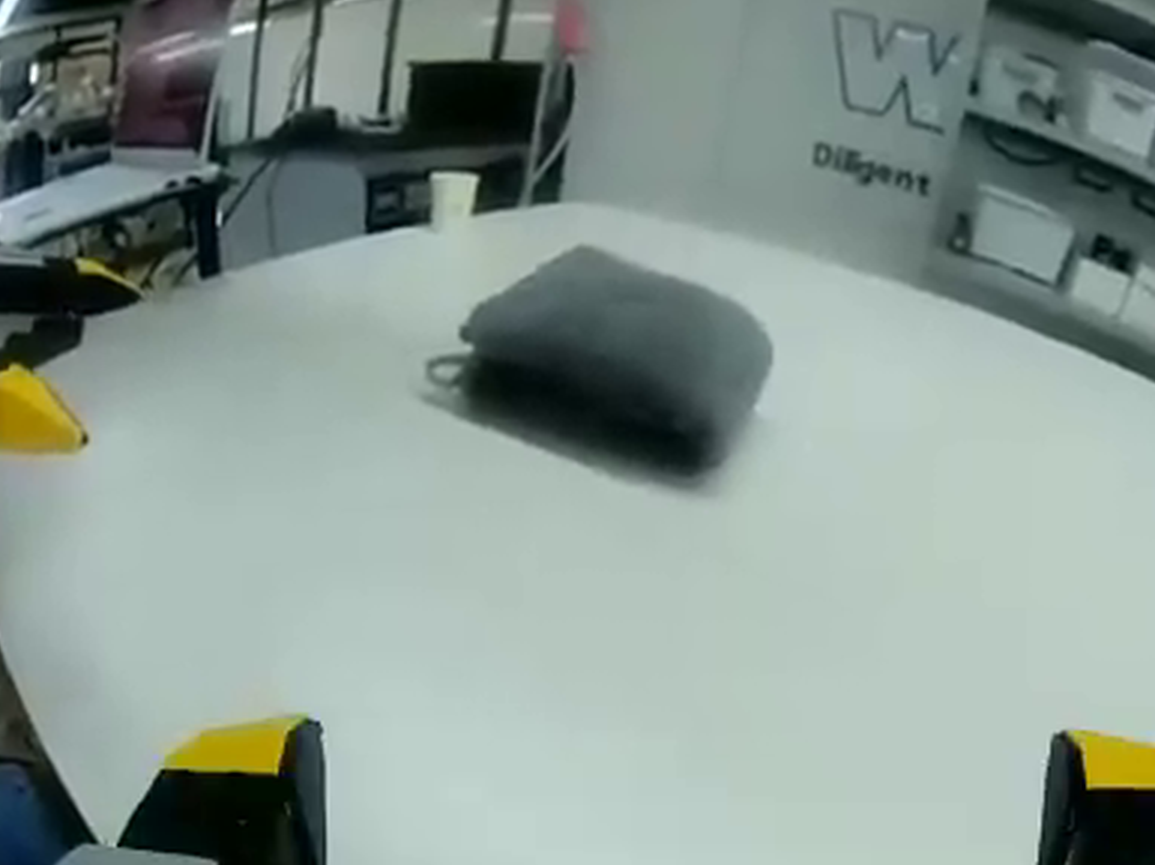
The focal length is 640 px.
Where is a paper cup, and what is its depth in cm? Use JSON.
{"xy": [456, 187], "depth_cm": 80.5}
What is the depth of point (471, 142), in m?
2.34
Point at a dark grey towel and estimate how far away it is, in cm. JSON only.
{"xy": [614, 345], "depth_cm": 36.9}
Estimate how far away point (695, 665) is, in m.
0.25
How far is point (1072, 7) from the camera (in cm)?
148.4
